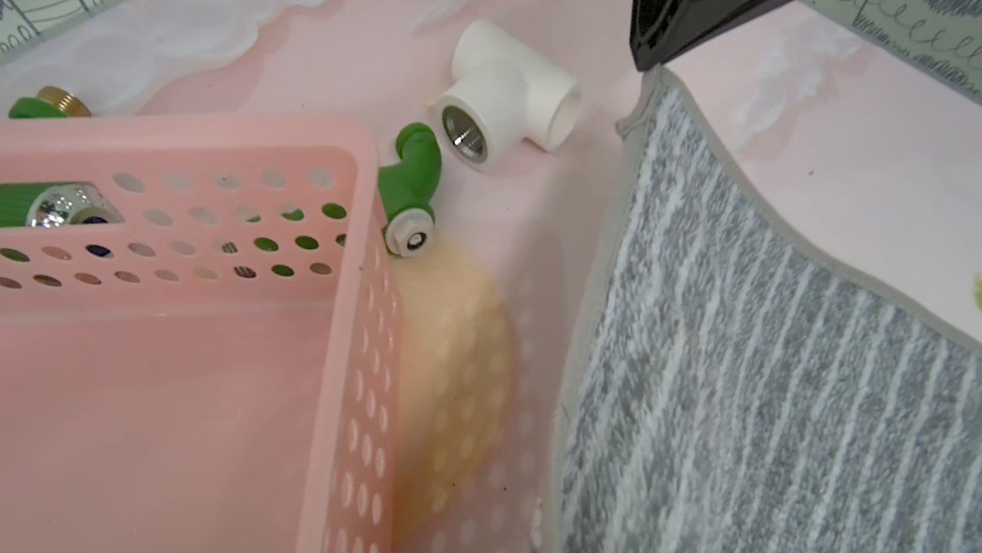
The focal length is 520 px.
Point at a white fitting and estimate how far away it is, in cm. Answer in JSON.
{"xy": [515, 97], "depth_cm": 23.9}
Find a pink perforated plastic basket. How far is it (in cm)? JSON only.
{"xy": [107, 404], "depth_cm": 20.5}
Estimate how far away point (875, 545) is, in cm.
19.2
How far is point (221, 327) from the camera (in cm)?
22.0
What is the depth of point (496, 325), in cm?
22.5
